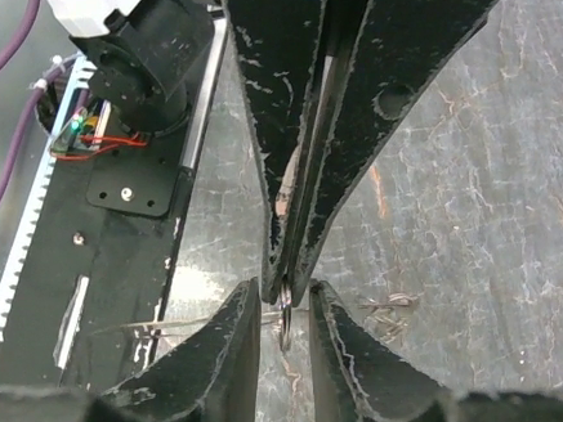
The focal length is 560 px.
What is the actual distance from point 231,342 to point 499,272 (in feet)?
1.373

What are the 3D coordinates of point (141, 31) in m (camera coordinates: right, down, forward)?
(-0.089, -0.114, 0.359)

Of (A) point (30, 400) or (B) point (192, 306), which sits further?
(B) point (192, 306)

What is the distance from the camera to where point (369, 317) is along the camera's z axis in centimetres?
44.8

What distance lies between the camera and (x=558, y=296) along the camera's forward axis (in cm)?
46.3

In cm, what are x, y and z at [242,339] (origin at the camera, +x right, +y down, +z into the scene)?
(-0.7, 2.4, 10.3)

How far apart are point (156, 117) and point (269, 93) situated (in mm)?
349

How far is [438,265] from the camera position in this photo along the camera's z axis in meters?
0.467

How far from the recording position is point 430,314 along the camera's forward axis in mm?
452

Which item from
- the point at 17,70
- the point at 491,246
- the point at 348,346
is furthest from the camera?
the point at 17,70

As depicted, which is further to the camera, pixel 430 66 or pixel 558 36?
pixel 558 36

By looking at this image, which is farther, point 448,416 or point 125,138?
point 125,138

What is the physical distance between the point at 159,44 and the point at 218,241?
16.7 cm

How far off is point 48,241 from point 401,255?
0.290m

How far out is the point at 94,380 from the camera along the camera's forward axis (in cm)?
41.8

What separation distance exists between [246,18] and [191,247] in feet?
1.210

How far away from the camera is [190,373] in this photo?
0.084m

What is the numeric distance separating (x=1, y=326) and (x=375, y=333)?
29.1 centimetres

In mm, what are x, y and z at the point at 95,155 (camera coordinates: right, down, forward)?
(-156, -47, 473)

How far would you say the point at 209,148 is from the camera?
0.493 m

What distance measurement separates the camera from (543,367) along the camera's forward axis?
441 millimetres

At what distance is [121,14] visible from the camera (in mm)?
348

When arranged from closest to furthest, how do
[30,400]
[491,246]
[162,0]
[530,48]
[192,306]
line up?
[30,400], [162,0], [192,306], [491,246], [530,48]
